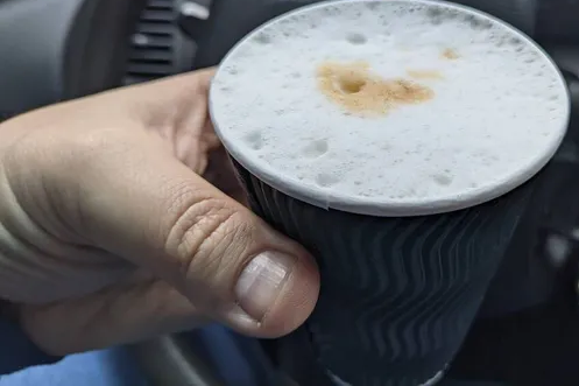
Could you estimate how far the cup rim located at (394, 204) is from the camera (centimeters)? Digits only.
32.3
